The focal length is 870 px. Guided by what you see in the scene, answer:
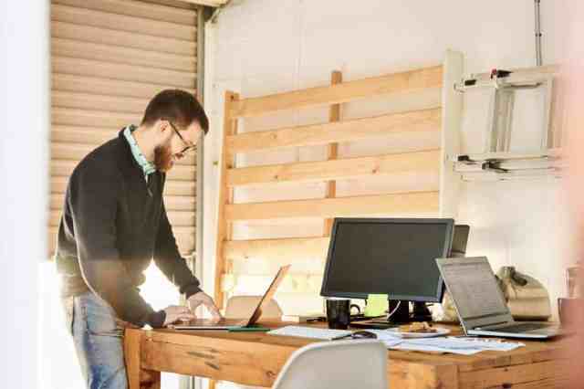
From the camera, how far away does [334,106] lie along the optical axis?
5.04 meters

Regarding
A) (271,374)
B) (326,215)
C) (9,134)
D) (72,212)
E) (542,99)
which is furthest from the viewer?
(326,215)

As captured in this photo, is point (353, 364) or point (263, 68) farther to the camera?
point (263, 68)

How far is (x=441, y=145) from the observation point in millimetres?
4359

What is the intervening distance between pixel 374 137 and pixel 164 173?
1633 mm

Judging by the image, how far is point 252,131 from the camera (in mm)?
5660

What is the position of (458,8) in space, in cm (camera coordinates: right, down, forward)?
(85, -95, 446)

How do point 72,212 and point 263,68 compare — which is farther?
point 263,68

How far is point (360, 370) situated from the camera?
2047 mm

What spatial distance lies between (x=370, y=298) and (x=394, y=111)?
5.84 feet

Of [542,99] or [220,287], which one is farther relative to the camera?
[220,287]

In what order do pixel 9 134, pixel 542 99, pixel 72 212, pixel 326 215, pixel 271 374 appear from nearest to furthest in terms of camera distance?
pixel 9 134 → pixel 271 374 → pixel 72 212 → pixel 542 99 → pixel 326 215

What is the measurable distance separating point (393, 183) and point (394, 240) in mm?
1538

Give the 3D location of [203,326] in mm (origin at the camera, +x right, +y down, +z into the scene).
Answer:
(-314, 470, 3104)

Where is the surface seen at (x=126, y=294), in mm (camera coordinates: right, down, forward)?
(-557, 336, 2932)

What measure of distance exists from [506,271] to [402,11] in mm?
1806

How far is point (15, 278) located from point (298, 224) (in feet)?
16.3

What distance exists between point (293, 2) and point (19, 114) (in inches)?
204

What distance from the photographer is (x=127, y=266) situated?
3.18 meters

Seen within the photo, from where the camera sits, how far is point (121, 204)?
3123 mm

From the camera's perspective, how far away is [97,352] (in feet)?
9.94

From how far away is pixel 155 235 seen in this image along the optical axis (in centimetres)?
342

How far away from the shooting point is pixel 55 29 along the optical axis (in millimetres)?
5418
